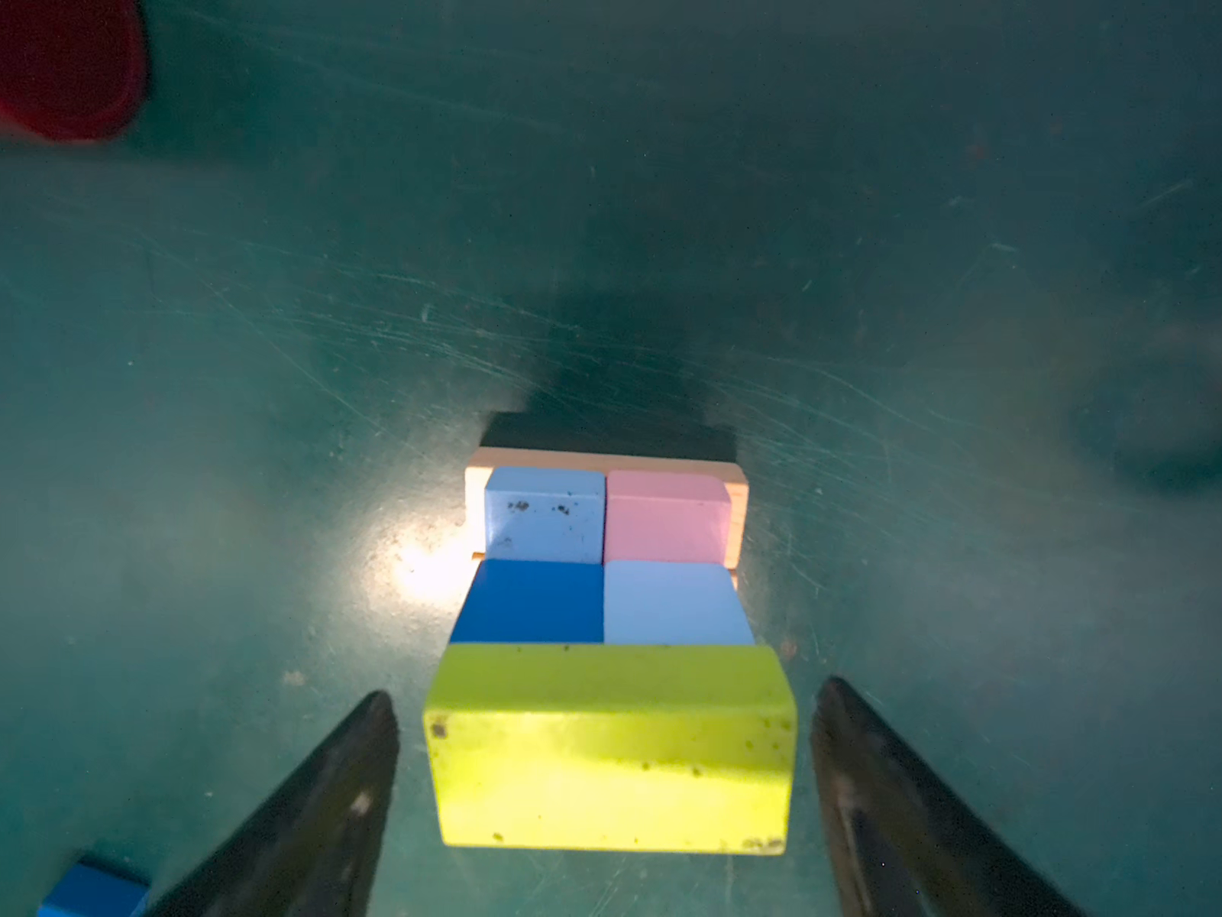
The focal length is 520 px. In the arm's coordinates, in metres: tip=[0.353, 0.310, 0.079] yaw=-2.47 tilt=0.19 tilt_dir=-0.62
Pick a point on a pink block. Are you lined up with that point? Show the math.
Pink block: at (664, 510)
Going straight down, the gripper lands at: (584, 714)
Error right in the picture ≈ 0.017 m
Error up in the picture ≈ 0.022 m
Picture right, in the arm's axes = (cos(yaw), sin(yaw)) = (cos(-2.47), sin(-2.47)) = (-0.783, -0.622)
Picture up, in the arm's axes = (-sin(yaw), cos(yaw)) = (0.622, -0.783)
Move = error right * picture right + error up * picture up = 0.017 * (-0.783, -0.622) + 0.022 * (0.622, -0.783) = (0.000, -0.028) m
Goal = tip + move = (0.353, 0.310) + (0.000, -0.028) = (0.353, 0.282) m
Distance to move = sqrt(0.000^2 + (-0.028)^2) = 0.028 m
Lined up (within 0.02 m)? 0.028 >= 0.02, so no
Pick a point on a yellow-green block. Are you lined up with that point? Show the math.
Yellow-green block: at (588, 746)
Going straight down, the gripper lands at: (584, 714)
Error right in the picture ≈ 0.002 m
Error up in the picture ≈ 0.004 m
Picture right, in the arm's axes = (cos(yaw), sin(yaw)) = (cos(-2.47), sin(-2.47)) = (-0.783, -0.622)
Picture up, in the arm's axes = (-sin(yaw), cos(yaw)) = (0.622, -0.783)
Move = error right * picture right + error up * picture up = 0.002 * (-0.783, -0.622) + 0.004 * (0.622, -0.783) = (0.001, -0.004) m
Goal = tip + move = (0.353, 0.310) + (0.001, -0.004) = (0.354, 0.306) m
Distance to move = sqrt(0.001^2 + (-0.004)^2) = 0.004 m
Lined up (within 0.02 m)? 0.004 < 0.02, so yes
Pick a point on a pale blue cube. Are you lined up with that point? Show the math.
Pale blue cube: at (542, 504)
Going straight down, the gripper lands at: (584, 714)
Error right in the picture ≈ -0.011 m
Error up in the picture ≈ 0.023 m
Picture right, in the arm's axes = (cos(yaw), sin(yaw)) = (cos(-2.47), sin(-2.47)) = (-0.783, -0.622)
Picture up, in the arm's axes = (-sin(yaw), cos(yaw)) = (0.622, -0.783)
Move = error right * picture right + error up * picture up = -0.011 * (-0.783, -0.622) + 0.023 * (0.622, -0.783) = (0.023, -0.011) m
Goal = tip + move = (0.353, 0.310) + (0.023, -0.011) = (0.376, 0.299) m
Distance to move = sqrt(0.023^2 + (-0.011)^2) = 0.025 m
Lined up (within 0.02 m)? 0.025 >= 0.02, so no
